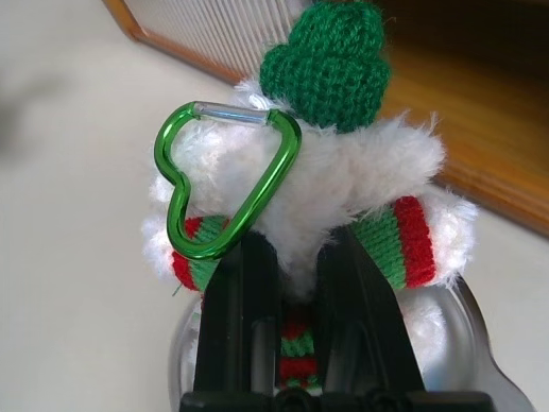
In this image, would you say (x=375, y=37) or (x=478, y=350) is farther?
(x=478, y=350)

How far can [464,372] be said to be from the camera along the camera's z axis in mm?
191

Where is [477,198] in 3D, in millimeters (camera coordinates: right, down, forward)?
(112, -5, 235)

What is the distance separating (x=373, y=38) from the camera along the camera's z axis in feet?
0.300

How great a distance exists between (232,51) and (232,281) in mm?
265

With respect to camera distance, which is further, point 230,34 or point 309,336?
point 230,34

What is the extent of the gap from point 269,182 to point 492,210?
0.613 ft

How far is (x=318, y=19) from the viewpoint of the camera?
0.093m

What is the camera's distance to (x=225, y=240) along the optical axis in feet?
0.284

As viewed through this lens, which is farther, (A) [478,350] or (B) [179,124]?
(A) [478,350]

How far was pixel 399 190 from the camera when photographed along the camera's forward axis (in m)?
0.102

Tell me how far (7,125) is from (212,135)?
44.5 cm

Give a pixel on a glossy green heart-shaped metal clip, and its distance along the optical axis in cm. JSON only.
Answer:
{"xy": [223, 182], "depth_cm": 9.7}

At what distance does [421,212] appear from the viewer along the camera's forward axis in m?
0.103

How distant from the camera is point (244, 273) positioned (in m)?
0.078

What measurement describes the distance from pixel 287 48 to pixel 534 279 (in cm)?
18.2

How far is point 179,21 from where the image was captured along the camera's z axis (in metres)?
0.324

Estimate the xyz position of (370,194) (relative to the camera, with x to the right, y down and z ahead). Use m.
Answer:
(0.022, -0.003, 0.098)
